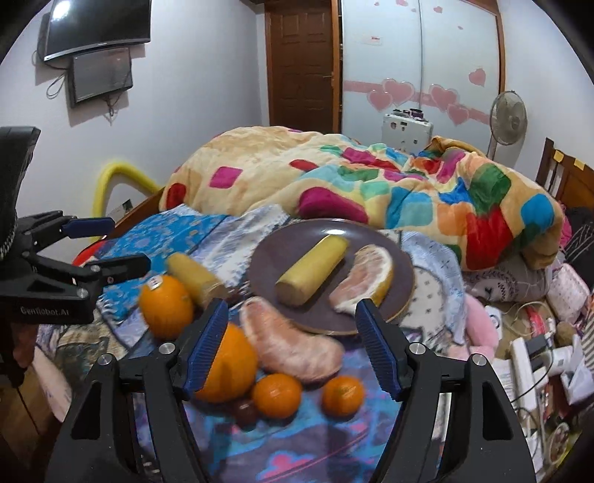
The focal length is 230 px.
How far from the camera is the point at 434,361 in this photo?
62mm

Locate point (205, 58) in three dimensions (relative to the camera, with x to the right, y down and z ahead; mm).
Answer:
(-717, -1601, 1361)

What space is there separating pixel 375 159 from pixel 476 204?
47.8cm

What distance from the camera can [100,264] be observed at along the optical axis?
11.0 centimetres

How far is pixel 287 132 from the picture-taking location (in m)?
0.96

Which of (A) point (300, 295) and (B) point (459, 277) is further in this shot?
(B) point (459, 277)

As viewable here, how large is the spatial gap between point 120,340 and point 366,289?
0.28 metres

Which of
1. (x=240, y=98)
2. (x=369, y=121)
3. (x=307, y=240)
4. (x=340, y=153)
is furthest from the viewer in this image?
(x=240, y=98)

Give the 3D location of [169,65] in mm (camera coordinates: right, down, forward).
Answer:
(-857, -1277, 1073)

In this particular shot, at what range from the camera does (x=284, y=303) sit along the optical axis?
8.93 inches

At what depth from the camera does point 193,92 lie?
55.64 inches

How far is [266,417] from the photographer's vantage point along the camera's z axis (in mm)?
144

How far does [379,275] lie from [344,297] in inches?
1.75

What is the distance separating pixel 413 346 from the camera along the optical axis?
2.82 inches

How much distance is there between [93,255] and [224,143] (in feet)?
1.89

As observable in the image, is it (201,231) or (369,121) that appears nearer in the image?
(201,231)

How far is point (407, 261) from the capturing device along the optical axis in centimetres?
25.9
